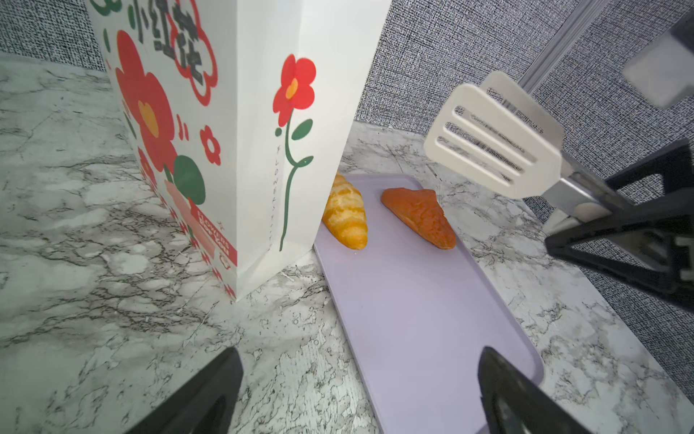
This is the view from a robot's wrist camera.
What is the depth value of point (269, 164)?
17.1cm
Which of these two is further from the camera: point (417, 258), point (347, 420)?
point (417, 258)
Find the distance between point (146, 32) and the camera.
14.4cm
